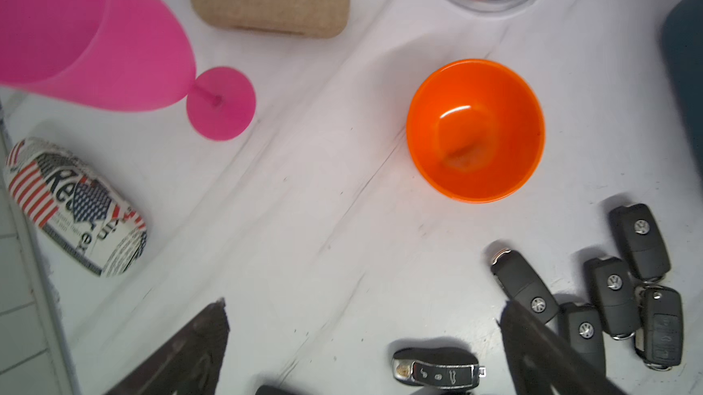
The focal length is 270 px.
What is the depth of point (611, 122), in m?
0.270
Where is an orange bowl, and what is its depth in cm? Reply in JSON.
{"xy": [475, 130], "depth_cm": 26.2}
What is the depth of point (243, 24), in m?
0.266
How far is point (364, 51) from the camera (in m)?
0.282
